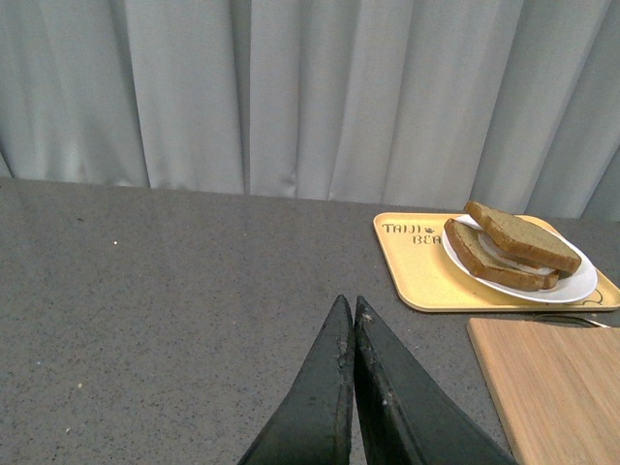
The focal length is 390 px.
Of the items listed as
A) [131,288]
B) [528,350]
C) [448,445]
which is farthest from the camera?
[131,288]

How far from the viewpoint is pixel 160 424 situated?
13.21 inches

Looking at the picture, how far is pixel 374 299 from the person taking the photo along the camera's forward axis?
1.618 ft

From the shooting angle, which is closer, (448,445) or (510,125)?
(448,445)

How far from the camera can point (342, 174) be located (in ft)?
2.218

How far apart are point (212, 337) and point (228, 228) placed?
231mm

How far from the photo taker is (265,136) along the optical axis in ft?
2.090

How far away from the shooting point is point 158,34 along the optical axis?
561 millimetres

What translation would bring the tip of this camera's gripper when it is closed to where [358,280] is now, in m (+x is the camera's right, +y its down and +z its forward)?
(0.057, 0.039, 0.424)

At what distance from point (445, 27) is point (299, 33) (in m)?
0.207

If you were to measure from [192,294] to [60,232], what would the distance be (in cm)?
26.5

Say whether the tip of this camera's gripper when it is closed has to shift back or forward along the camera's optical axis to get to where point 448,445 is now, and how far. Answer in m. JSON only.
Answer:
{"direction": "back", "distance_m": 0.045}

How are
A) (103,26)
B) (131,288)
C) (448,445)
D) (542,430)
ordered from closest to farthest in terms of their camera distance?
(448,445), (542,430), (131,288), (103,26)

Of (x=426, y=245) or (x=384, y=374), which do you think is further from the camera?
(x=426, y=245)

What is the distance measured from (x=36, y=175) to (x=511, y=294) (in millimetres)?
813

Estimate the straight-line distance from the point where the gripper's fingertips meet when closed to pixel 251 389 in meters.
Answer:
0.304

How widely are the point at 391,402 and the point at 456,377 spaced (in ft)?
1.242

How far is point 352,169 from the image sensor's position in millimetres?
670

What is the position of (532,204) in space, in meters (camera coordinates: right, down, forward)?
(0.419, -0.063, 0.722)

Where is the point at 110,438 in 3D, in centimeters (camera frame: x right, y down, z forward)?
(-16.7, 16.9, 32.3)

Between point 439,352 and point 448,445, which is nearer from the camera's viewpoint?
point 448,445

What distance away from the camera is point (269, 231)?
0.618m

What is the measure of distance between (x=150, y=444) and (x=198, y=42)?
0.521m

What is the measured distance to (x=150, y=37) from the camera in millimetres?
564

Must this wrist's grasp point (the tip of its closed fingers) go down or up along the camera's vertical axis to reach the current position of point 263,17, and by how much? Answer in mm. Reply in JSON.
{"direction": "up", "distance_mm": 323}

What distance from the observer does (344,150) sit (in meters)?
0.648

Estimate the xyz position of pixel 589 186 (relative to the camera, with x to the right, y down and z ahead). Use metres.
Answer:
(0.499, -0.092, 0.683)
